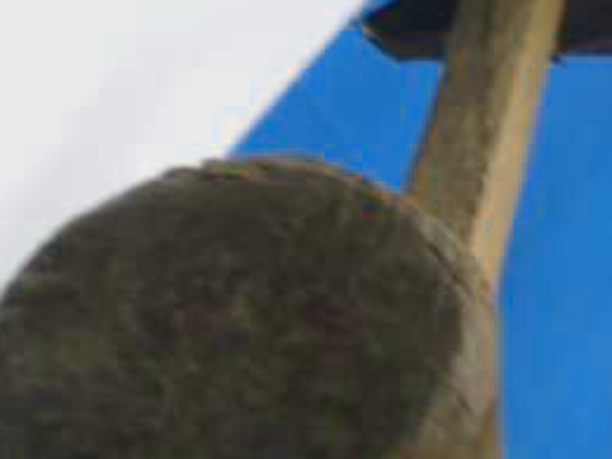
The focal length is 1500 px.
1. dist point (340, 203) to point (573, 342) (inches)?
16
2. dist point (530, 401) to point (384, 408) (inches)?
16
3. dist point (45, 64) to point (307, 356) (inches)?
11
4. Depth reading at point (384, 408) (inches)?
4
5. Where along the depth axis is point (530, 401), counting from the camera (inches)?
19
